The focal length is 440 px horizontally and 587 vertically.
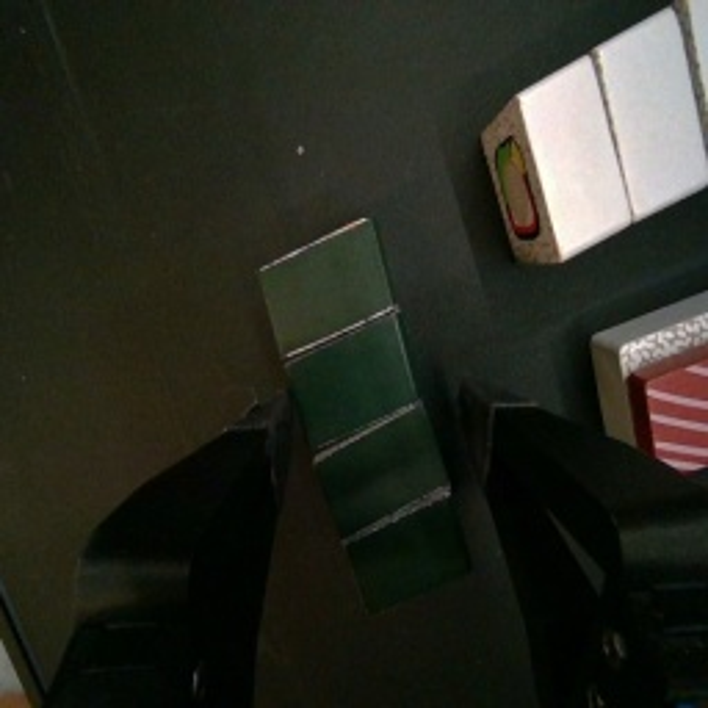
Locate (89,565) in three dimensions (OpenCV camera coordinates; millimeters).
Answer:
(-44, 26, 71)

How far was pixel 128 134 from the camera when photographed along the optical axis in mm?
164

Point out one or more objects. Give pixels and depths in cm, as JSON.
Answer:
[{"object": "green sushi roll", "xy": [349, 374], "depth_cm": 13.2}]

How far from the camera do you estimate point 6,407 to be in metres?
0.17

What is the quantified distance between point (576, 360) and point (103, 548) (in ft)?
0.51

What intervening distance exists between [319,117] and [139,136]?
0.07 meters

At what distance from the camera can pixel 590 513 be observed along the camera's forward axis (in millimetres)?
77

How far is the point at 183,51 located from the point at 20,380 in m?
0.12

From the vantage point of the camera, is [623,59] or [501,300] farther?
[501,300]

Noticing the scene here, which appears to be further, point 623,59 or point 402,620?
point 402,620

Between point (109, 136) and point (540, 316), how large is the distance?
0.17 meters

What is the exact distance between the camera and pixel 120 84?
16.3cm

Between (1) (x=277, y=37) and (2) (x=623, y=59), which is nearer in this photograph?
(2) (x=623, y=59)

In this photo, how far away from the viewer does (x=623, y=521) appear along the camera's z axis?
7.1 centimetres

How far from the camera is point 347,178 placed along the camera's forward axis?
0.16 m

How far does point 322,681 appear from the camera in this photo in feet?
0.58

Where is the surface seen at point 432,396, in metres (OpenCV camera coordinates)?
(0.029, 0.013, 0.167)

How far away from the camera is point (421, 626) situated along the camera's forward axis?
6.87 inches
